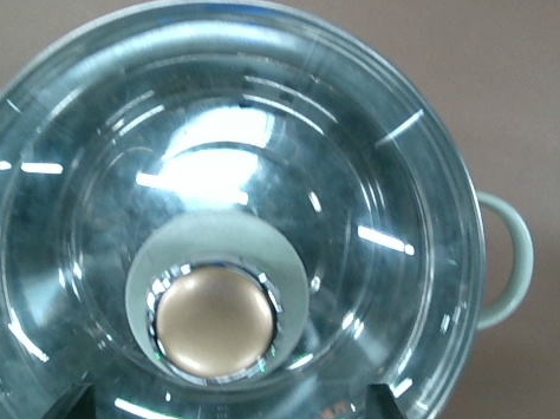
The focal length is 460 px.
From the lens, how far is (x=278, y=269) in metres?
0.172

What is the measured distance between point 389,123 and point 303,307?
0.102 meters

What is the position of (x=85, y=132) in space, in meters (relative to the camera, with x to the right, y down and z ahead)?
(-0.096, -0.038, 0.222)

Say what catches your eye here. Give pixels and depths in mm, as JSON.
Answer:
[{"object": "knob", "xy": [212, 323], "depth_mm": 147}]

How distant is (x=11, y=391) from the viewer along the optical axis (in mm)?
208

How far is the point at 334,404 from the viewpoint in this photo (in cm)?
23.9

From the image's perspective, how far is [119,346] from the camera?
256mm

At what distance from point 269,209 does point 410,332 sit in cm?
10.2

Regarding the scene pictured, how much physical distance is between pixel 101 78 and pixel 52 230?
0.083 meters

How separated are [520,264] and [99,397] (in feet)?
0.758

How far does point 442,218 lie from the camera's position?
223mm

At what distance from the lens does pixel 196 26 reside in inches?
7.95

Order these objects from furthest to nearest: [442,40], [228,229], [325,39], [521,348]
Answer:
[521,348]
[442,40]
[325,39]
[228,229]

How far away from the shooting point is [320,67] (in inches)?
8.58

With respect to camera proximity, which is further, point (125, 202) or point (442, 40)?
point (442, 40)

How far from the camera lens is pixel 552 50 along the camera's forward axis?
0.349m

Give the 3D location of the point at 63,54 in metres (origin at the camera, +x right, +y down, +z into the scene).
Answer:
(-0.093, -0.067, 0.193)

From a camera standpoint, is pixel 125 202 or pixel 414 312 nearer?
pixel 414 312
